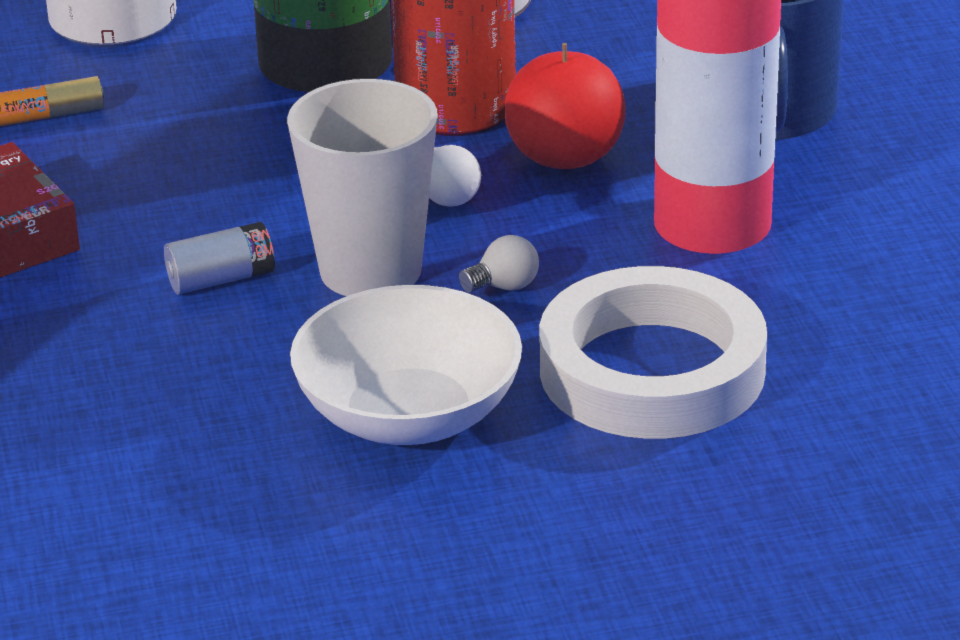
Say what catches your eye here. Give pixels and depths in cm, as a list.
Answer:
- cup (365, 188): 133.0 cm
- battery (219, 257): 137.3 cm

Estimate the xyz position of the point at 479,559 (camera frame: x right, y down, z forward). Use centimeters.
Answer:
(0.0, 10.4, 120.9)

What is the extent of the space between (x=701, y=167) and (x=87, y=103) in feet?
1.178

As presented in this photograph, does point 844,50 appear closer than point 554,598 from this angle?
No

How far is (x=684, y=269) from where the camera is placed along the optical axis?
4.424ft

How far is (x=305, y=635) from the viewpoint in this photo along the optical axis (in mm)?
1171

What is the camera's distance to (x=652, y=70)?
1557mm

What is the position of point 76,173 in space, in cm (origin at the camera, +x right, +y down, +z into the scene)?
(-21.5, -7.8, 148.0)

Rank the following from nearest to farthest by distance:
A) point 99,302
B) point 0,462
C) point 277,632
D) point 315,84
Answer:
point 277,632
point 0,462
point 99,302
point 315,84

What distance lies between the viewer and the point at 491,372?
1.300 m

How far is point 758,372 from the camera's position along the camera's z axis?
1293mm

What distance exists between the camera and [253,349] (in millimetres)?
1343

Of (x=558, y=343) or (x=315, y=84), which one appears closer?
(x=558, y=343)

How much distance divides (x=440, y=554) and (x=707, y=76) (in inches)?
11.29

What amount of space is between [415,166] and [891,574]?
311 mm

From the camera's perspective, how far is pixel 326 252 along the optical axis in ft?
4.487

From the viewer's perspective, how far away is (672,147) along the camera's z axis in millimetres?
1379

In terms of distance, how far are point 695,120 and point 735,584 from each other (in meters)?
0.271
